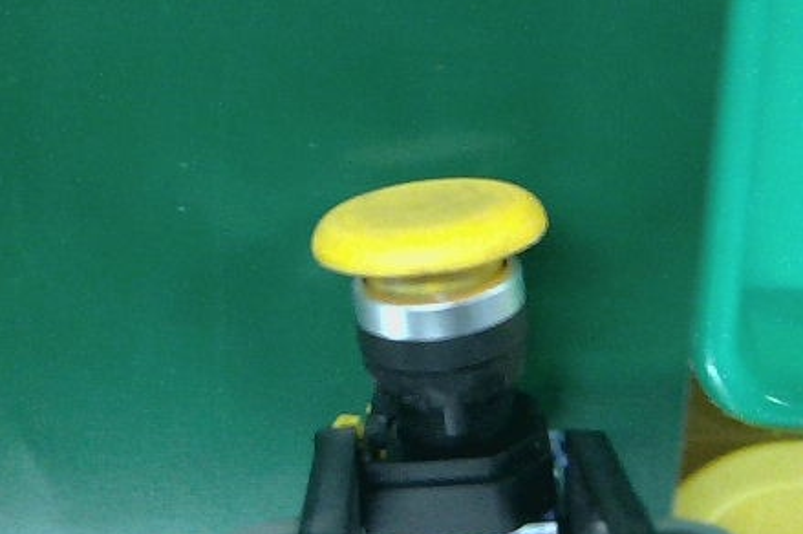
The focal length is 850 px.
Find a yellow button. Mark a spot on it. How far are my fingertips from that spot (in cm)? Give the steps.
Where the fingertips would meet: at (461, 481), depth ≈ 16.0 cm
Yellow button: at (438, 225), depth ≈ 14.0 cm
Forward = object depth − fingertip depth = 14.0 − 16.0 = -2.0 cm
Right of the fingertips ≈ -0.5 cm
Down from the fingertips ≈ -4.9 cm
Distance = √(forward² + right² + down²) = √((-2.0)² + (-0.5)² + (-4.9)²) = 5.3 cm
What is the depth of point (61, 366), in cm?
17.2
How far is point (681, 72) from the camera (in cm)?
15.8
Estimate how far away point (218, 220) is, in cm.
16.5
